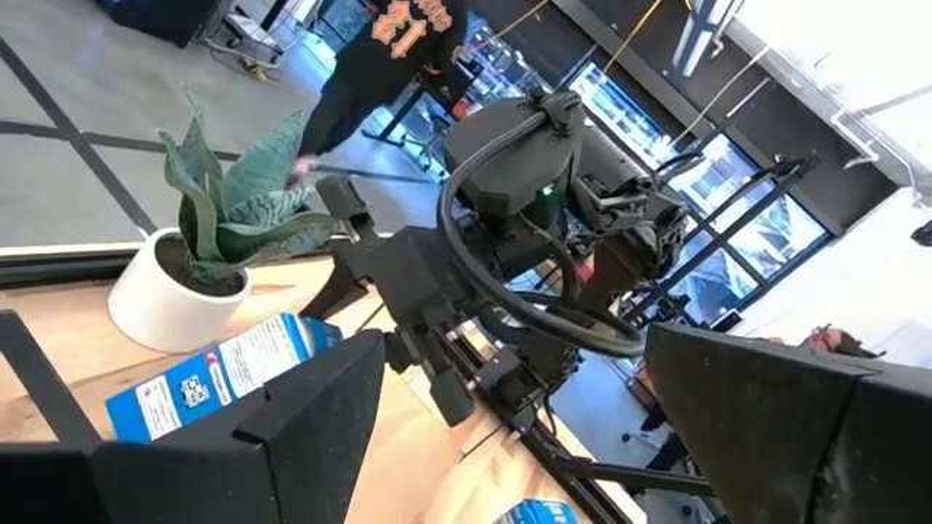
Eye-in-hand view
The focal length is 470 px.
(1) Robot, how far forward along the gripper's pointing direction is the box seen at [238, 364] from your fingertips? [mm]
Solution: ~150mm
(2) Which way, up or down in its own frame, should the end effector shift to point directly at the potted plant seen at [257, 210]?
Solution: down
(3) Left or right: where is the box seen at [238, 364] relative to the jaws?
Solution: left
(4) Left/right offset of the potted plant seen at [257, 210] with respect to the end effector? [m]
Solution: 0.201m to the left
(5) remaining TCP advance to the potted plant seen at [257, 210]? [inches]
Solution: ~12.3in
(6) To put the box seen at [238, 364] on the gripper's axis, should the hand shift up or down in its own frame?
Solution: down
